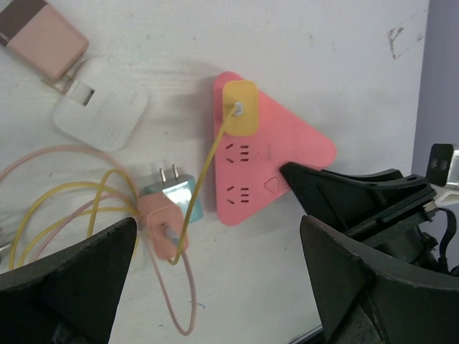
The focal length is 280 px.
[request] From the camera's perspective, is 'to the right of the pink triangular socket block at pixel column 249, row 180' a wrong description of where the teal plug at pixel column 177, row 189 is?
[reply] Yes.
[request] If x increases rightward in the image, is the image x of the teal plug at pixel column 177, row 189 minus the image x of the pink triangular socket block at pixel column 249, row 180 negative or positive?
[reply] Negative.
